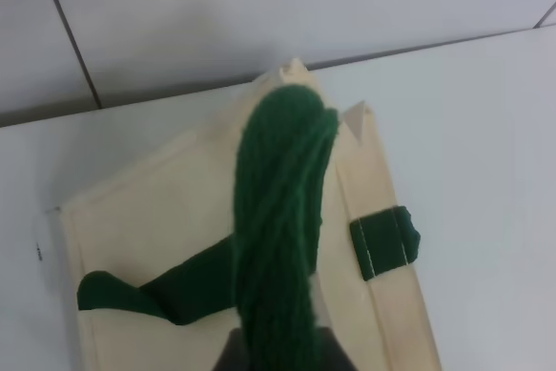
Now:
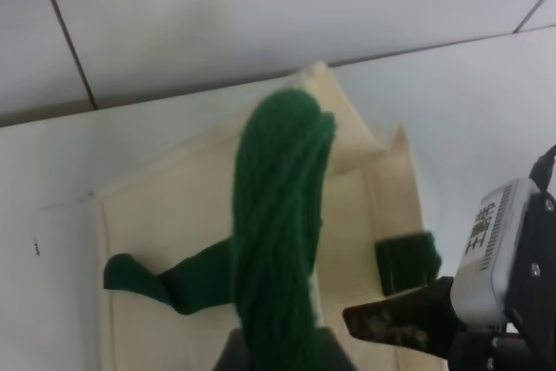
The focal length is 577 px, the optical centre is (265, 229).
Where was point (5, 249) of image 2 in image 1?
[6, 254]
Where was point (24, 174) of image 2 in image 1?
[26, 176]
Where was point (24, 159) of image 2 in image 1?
[26, 161]
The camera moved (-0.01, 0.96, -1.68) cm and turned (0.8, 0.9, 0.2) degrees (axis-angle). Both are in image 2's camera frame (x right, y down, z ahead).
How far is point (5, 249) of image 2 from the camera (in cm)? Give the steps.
In image 1: (6, 254)
Lens distortion: small
Corrected for the turn = (6, 254) rotated by (-0.8, -0.9, -0.2) degrees = (-5, 263)
Parallax in y = 263 - 249 = 14 px
Pixels from centre = 263 - 229 = 34 px
Depth = (focal length * move down - pixels from centre * move ahead) / parallax = (577 * 0.96 - 34 * (-1.68)) / 14 = (553.92 - (-57.12)) / 14 = 611.04 / 14 = 43.6 cm
